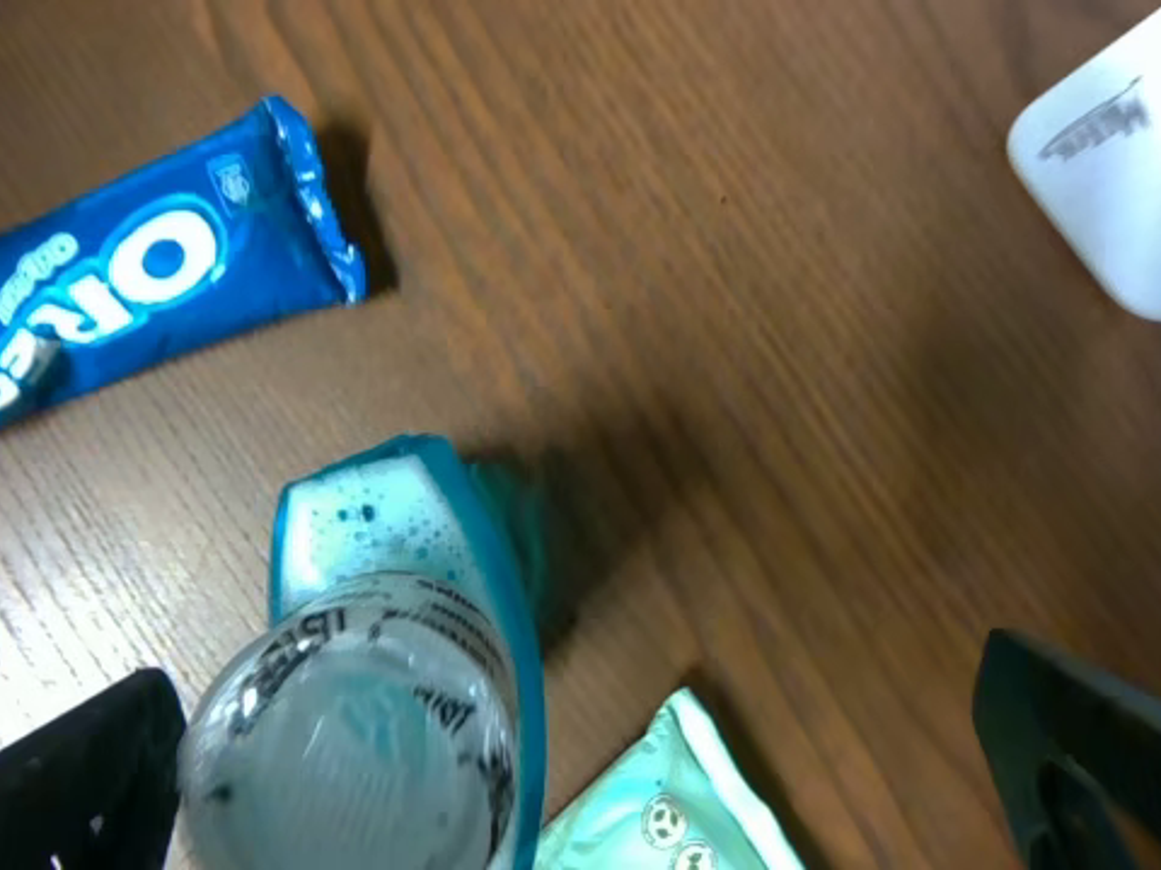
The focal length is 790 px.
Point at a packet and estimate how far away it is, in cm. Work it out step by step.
Pixel: (201, 250)
Edge pixels: (21, 227), (80, 393)
Apparent size = sqrt((80 - 21)^2 + (393 - 227)^2) = 176 px
True size: about 4.8 cm
Distance from the camera = focal length * true size / apparent size = 790 * 4.8 / 176 = 21.5 cm
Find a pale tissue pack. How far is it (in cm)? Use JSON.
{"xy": [668, 813], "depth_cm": 21.9}
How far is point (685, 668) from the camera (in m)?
0.247
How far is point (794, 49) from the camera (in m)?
0.268
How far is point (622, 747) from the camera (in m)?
0.244
